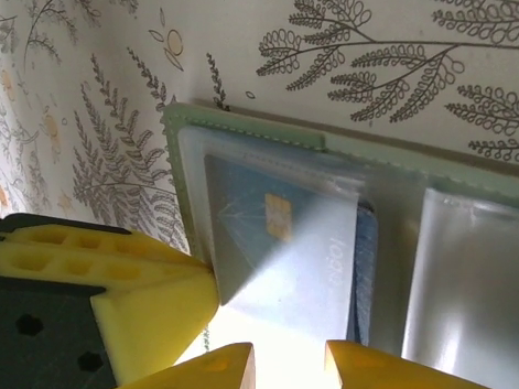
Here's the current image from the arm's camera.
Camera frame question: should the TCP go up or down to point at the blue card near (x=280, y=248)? up
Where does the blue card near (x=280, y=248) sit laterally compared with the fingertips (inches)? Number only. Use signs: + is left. 0.1
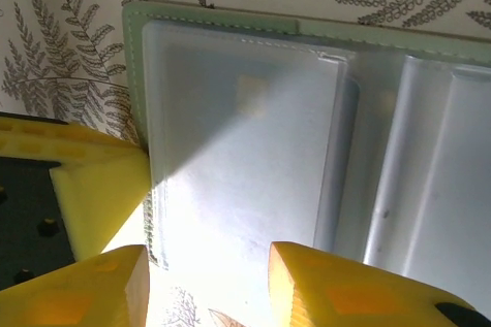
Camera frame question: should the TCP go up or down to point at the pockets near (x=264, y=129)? up
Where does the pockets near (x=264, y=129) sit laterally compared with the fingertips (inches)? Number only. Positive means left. -0.6
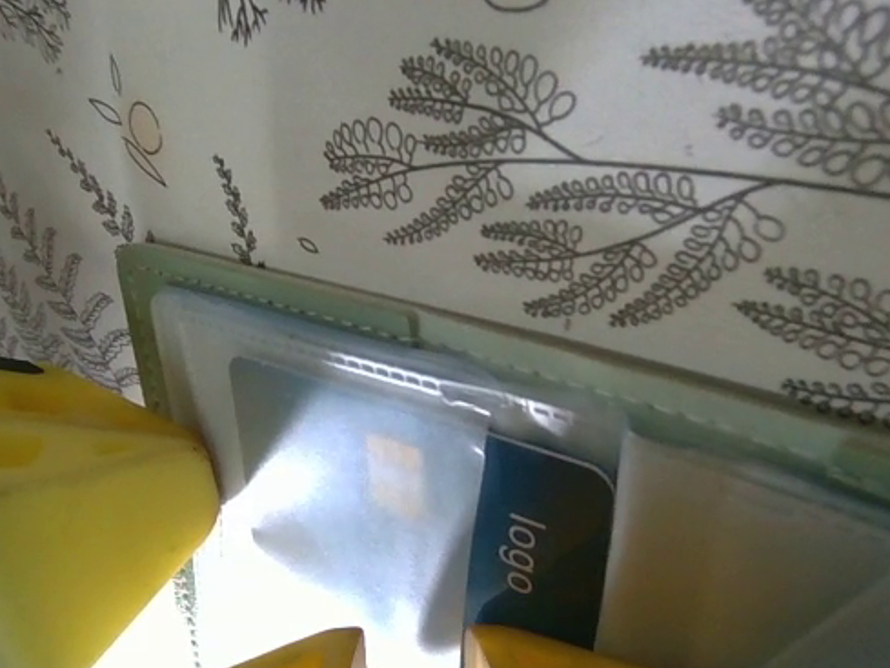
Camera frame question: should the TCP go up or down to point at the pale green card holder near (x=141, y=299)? up
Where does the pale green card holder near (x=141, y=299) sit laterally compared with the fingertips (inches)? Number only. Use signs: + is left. 1.8
